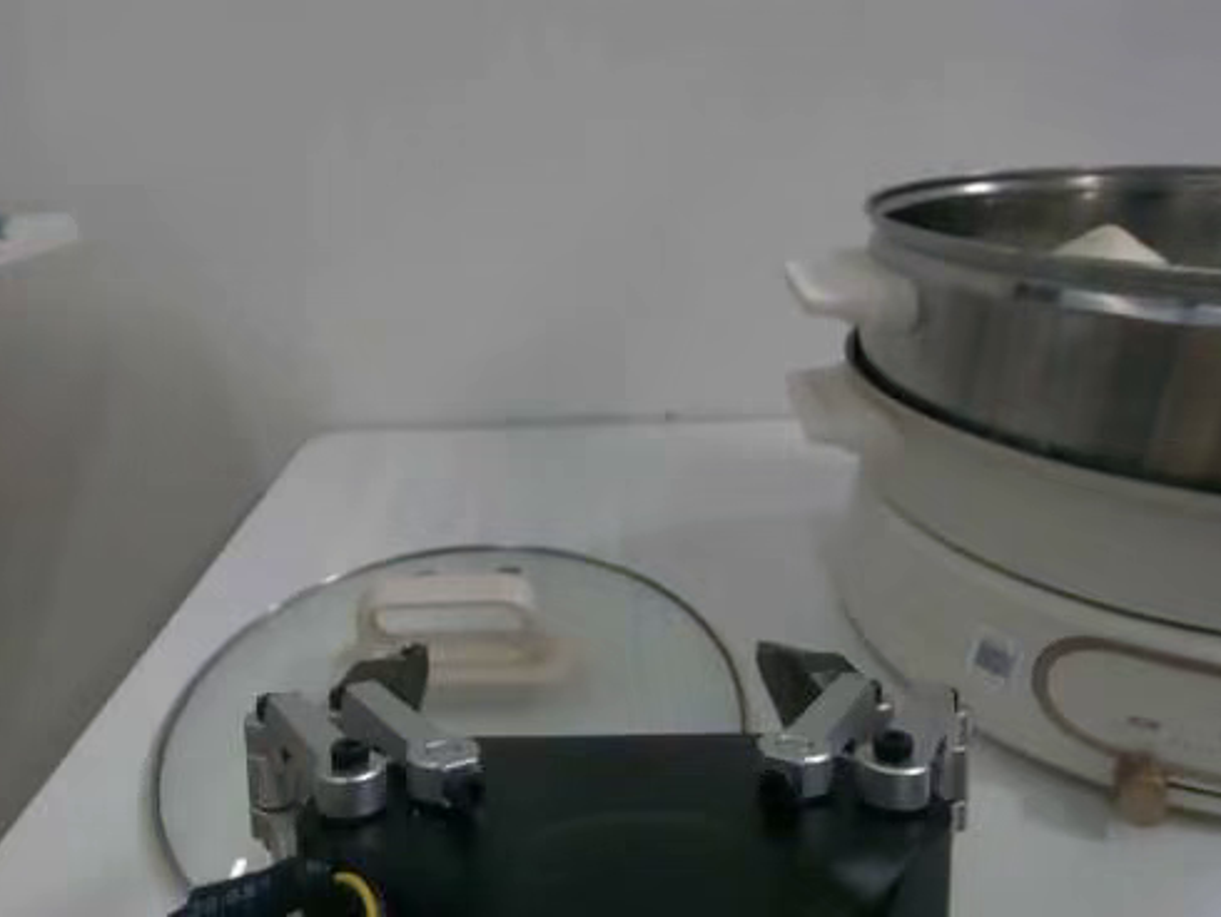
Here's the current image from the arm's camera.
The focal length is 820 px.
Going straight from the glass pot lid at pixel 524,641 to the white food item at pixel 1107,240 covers 14.1 inches.
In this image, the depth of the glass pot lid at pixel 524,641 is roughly 15.4 inches.
